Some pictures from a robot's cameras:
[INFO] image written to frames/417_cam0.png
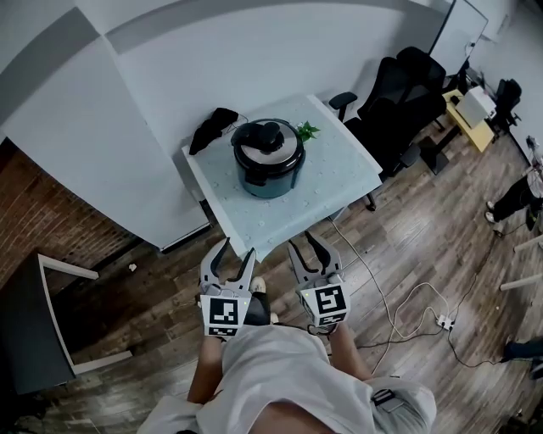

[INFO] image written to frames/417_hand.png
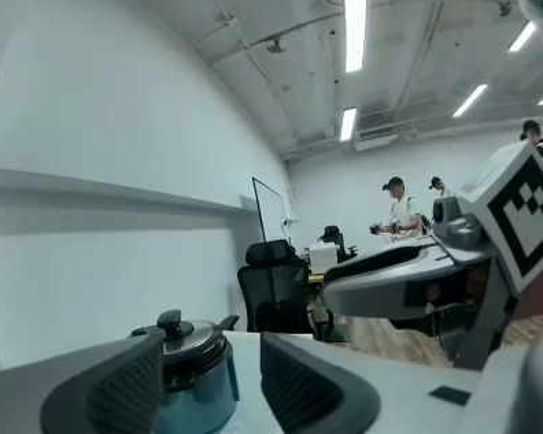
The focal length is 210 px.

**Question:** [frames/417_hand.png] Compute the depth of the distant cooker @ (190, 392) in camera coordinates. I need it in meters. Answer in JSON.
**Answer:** {"estimate_m": 0.28}

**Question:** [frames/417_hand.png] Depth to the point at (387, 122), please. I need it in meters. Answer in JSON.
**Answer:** {"estimate_m": 4.68}

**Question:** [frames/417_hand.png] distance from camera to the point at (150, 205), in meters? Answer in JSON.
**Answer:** {"estimate_m": 0.94}

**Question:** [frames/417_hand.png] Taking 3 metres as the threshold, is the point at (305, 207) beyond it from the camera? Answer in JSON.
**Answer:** {"estimate": true}

